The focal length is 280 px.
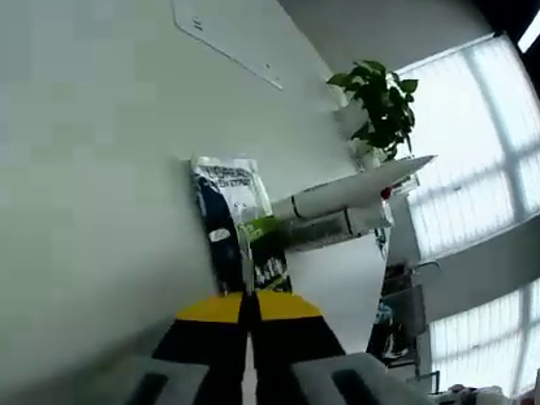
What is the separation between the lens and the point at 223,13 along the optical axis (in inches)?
14.21

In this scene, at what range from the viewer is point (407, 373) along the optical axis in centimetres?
215.9

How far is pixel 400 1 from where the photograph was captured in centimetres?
193.1

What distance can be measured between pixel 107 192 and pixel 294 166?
0.314 metres

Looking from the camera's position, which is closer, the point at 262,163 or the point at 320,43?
the point at 262,163

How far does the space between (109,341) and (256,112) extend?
31.7cm

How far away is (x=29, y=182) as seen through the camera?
95mm

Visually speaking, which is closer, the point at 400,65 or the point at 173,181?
the point at 173,181

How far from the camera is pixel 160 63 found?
0.206 meters

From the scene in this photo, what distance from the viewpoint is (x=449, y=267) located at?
2.111 m

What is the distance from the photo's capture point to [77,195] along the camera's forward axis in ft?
0.394

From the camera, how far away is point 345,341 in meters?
0.416

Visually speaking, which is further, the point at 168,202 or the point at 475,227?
the point at 475,227

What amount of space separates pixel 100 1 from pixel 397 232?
259.4 cm

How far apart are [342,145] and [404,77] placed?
72.27 inches

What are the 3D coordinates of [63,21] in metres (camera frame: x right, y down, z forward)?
(-0.142, -0.120, 0.117)

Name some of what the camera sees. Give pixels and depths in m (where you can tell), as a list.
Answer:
- flat white plate [225,48]: 0.325 m
- packet [229,194]: 0.237 m
- potted plant [379,100]: 0.902 m
- strip [246,263]

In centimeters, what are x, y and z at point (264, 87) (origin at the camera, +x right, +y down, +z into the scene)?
(-0.6, -18.1, 41.0)
